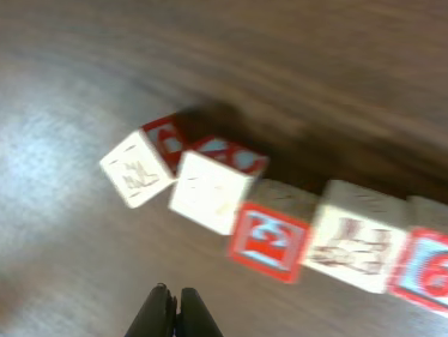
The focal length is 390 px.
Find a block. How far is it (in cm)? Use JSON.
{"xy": [361, 217], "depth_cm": 14.1}
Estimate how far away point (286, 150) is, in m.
0.177
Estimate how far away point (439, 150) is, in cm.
14.9
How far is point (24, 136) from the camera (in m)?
0.256
